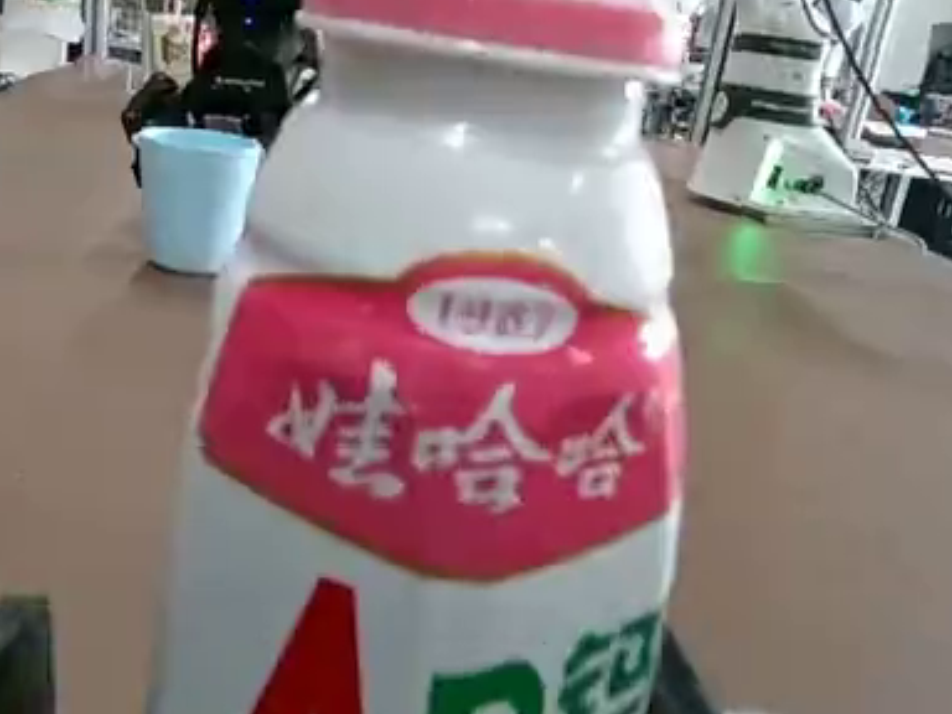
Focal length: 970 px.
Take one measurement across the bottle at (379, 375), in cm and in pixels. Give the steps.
Actual size ≈ 4.9 cm
Opposite edges: (212, 351), (681, 420)
Size in pixels = √((681 − 212)² + (420 − 351)²) = 474 px
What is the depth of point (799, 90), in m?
1.150
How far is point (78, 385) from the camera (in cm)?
43.1
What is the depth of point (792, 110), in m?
1.157
